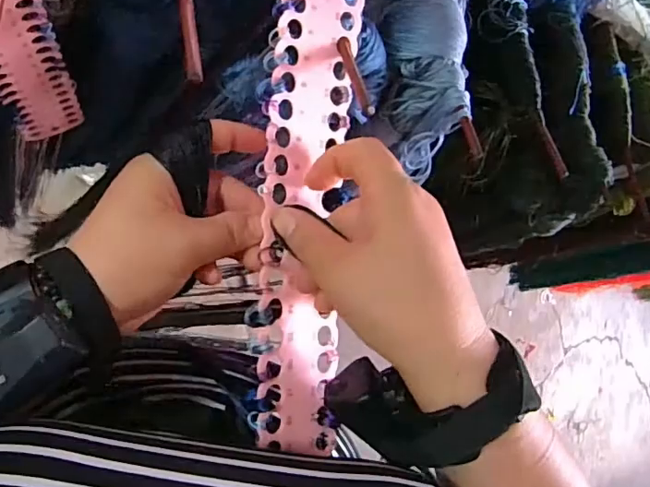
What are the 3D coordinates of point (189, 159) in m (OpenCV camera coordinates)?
(-0.071, -0.045, 0.295)

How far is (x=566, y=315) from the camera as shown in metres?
2.295

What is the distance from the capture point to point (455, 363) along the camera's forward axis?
26.1 centimetres

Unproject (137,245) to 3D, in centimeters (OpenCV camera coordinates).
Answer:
(-9.0, 0.1, 26.4)

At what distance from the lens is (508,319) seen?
2.151 meters

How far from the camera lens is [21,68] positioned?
0.343 meters

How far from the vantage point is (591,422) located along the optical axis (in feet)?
7.975

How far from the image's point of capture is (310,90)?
32.2 cm

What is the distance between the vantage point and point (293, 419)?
12.28 inches

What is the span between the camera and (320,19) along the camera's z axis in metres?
0.316

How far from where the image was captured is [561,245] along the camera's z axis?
0.840 meters

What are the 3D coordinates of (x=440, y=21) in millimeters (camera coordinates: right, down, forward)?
(93, -159, 391)
